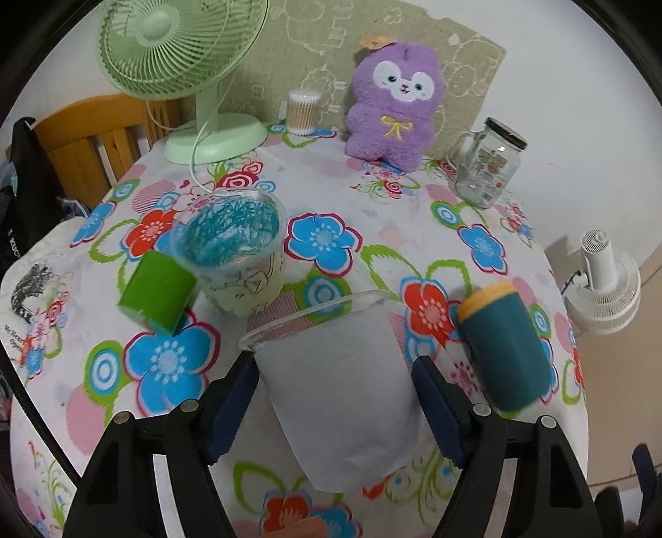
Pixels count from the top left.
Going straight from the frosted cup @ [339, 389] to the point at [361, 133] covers 35 cm.
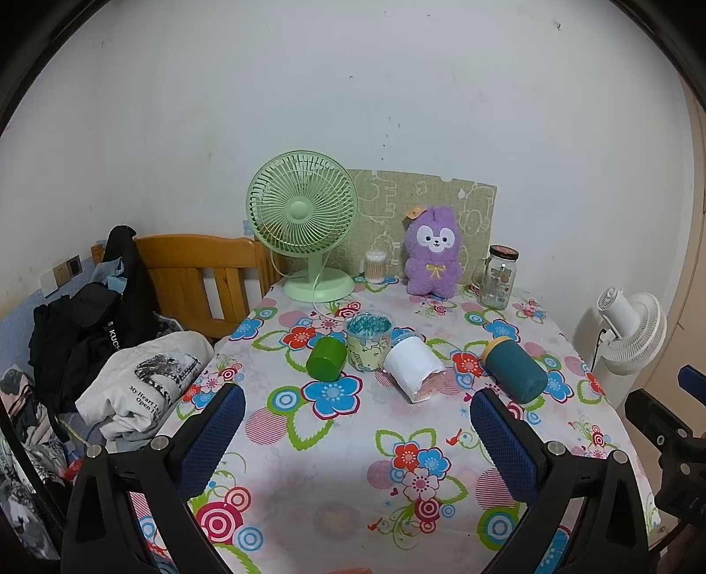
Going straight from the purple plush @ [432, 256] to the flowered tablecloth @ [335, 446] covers 47 cm.
